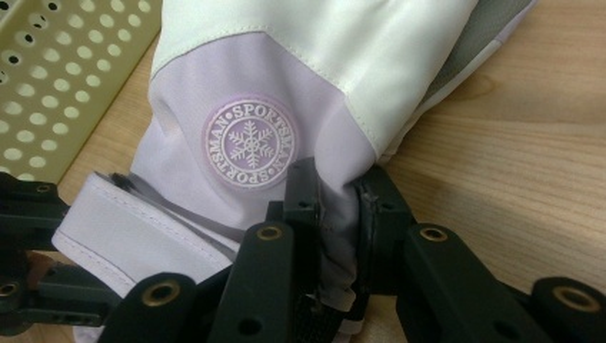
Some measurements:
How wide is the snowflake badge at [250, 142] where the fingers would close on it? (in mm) 27
